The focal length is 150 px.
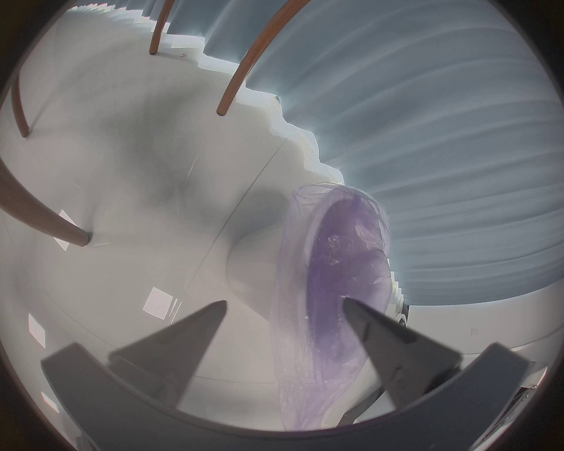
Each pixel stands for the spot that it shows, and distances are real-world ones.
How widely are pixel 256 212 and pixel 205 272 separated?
188 mm

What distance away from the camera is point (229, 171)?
350 millimetres

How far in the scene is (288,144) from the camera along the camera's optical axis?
0.505 m

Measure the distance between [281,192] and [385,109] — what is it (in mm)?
427

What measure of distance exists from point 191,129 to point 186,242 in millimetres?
268

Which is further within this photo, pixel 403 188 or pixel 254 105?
pixel 403 188

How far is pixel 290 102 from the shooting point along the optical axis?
418 mm

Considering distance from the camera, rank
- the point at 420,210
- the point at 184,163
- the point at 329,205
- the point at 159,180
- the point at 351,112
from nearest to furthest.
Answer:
the point at 329,205, the point at 159,180, the point at 184,163, the point at 351,112, the point at 420,210

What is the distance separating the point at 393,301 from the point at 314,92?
1.673 m

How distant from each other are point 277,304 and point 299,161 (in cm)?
50.4

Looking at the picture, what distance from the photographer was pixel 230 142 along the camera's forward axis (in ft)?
1.179

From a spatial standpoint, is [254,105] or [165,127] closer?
[165,127]

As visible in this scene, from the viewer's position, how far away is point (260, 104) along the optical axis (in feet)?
1.459

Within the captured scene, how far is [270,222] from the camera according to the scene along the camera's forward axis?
0.412 meters

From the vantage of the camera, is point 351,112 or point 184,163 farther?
point 351,112

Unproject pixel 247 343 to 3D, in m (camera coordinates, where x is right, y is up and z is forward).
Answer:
(-0.083, -0.286, 0.310)

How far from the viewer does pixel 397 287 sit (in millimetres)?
1223

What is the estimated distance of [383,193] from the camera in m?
0.635

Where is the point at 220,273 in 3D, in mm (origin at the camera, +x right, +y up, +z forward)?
(-131, -102, 305)

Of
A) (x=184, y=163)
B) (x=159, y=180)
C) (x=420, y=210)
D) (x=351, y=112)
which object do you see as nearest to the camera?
(x=159, y=180)

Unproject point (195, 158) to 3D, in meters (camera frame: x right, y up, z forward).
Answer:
(-0.194, 0.150, 0.298)

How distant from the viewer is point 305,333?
114mm

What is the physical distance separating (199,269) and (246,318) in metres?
0.161
